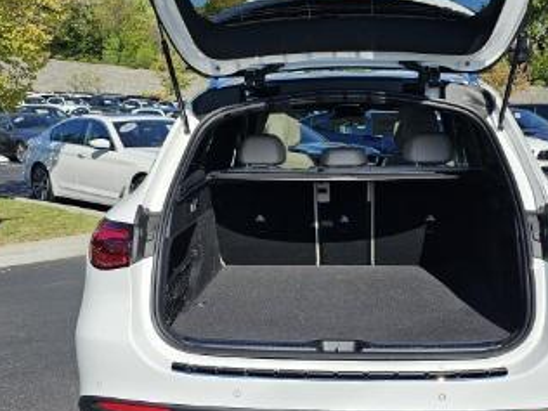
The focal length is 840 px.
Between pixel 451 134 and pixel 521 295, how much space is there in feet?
5.72

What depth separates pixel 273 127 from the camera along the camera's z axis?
7.33 m

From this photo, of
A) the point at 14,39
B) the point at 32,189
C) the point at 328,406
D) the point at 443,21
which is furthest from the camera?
the point at 32,189

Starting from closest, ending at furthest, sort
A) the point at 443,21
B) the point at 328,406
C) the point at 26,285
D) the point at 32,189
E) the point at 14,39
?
the point at 328,406 < the point at 443,21 < the point at 26,285 < the point at 14,39 < the point at 32,189

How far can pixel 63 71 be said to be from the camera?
181ft

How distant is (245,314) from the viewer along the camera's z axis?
3.69 meters

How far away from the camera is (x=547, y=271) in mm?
2982

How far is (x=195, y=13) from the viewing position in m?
3.93

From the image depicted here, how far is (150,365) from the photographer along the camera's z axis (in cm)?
296

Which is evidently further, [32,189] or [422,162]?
[32,189]

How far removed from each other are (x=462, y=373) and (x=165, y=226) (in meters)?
1.26

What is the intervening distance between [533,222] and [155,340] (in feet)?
4.74

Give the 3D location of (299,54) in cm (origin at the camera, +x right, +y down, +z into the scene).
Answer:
(12, -69, 384)

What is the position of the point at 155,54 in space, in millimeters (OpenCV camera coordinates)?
(-7514, -9590, 53612)

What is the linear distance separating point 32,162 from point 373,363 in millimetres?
12075

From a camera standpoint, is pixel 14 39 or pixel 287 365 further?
pixel 14 39

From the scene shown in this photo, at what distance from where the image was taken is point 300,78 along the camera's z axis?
403 cm

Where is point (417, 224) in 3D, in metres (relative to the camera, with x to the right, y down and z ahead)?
(0.83, 0.11, 4.84)

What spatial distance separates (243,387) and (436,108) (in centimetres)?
170

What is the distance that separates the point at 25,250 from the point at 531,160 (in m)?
6.96

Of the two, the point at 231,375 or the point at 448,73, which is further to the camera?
the point at 448,73

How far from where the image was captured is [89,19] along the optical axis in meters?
56.4

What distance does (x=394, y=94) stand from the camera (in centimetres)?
386
